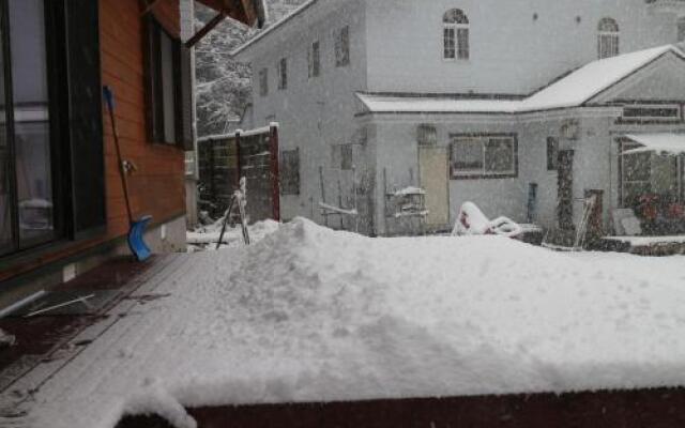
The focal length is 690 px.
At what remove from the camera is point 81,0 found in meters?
3.94

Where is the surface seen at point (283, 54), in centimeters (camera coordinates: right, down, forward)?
(-194, -521, 2247)

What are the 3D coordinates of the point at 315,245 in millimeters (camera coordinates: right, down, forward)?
(-155, 180, 3928)

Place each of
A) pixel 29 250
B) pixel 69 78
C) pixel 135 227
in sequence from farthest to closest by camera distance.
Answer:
pixel 135 227 > pixel 69 78 > pixel 29 250

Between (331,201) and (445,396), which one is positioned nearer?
(445,396)

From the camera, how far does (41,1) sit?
3414 mm

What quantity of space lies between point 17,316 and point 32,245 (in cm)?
42

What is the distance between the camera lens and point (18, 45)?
3.50 meters

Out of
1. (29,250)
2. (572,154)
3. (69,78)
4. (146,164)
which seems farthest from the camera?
(572,154)

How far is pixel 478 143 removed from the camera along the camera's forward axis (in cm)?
1806

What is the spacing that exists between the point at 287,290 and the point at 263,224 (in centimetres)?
957

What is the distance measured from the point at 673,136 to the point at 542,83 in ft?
12.1

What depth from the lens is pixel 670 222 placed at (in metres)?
16.5

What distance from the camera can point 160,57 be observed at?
22.2 ft

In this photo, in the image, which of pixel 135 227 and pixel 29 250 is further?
pixel 135 227

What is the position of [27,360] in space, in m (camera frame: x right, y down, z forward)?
(-1.15, 0.53, 2.52)

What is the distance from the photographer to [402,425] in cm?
216

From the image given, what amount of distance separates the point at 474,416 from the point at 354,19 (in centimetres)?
1615

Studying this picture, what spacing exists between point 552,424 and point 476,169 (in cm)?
1617

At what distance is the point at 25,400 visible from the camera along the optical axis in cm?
207

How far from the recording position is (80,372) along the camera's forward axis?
2.33m

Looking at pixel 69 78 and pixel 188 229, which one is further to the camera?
pixel 188 229

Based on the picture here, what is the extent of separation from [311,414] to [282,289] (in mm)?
1145
